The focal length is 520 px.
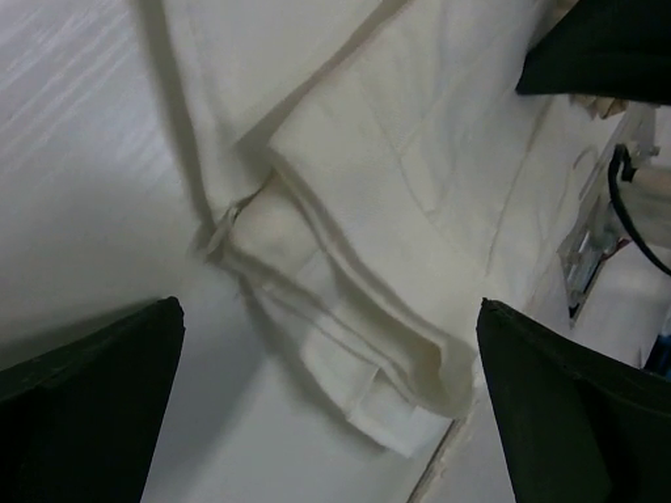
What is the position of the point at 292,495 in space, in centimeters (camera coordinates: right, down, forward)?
(-1.8, 10.4, 22.0)

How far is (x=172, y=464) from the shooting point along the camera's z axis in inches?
6.58

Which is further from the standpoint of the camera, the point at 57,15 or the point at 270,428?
the point at 270,428

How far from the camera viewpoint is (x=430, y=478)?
31.7 centimetres

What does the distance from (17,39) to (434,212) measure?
13.3 centimetres

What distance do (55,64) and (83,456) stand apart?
0.268 feet

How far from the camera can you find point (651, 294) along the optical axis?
0.735 meters

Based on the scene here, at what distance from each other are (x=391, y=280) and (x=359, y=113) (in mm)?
60

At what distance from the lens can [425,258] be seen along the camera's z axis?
0.611 feet

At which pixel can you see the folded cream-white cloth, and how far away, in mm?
(385, 181), 160 mm

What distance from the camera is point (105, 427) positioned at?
106 millimetres

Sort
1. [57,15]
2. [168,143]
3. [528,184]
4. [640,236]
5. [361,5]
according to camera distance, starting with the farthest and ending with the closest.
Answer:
[640,236], [528,184], [361,5], [168,143], [57,15]

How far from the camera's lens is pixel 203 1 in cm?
13.2

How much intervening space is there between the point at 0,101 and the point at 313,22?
9.1 centimetres

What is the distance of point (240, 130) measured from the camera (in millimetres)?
151

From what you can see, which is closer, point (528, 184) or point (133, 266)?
point (133, 266)

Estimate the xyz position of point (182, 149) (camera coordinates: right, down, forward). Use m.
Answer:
(-0.041, -0.027, 0.140)

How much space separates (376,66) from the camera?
144 millimetres
